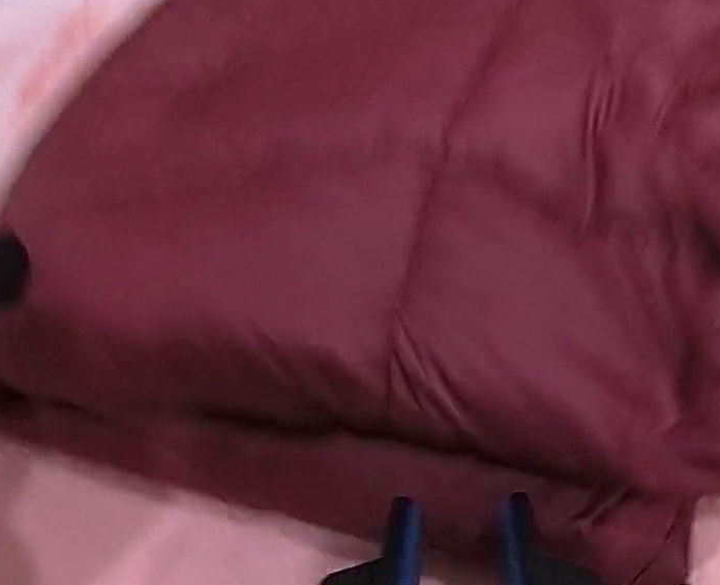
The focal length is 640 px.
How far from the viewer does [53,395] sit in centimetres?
16.6

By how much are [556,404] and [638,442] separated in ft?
0.06

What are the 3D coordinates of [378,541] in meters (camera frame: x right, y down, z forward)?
(0.003, 0.059, 0.144)

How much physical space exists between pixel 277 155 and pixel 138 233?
0.125 feet

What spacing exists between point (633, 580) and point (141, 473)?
13.6 centimetres

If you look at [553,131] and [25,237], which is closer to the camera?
[553,131]

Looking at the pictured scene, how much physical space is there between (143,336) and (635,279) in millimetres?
103

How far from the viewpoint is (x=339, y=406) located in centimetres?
12.1

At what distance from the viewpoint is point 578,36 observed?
5.65 inches

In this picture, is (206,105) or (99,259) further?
(206,105)

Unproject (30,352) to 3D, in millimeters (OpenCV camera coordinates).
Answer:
(-91, 14, 158)

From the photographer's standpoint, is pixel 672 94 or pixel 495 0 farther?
pixel 495 0

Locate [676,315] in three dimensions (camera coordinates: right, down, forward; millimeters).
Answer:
(58, 4, 108)

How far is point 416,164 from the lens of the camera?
0.13 m

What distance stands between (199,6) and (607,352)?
187 millimetres

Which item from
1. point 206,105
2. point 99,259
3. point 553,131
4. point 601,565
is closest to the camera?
point 601,565

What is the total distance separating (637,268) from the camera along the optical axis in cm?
11.2

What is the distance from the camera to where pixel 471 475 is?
11.7cm

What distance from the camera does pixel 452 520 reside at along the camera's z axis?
0.12 m

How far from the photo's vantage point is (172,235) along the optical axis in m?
0.14

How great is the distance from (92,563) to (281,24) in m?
0.17

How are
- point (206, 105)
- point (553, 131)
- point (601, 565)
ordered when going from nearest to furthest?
point (601, 565), point (553, 131), point (206, 105)

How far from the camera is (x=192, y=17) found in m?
0.21
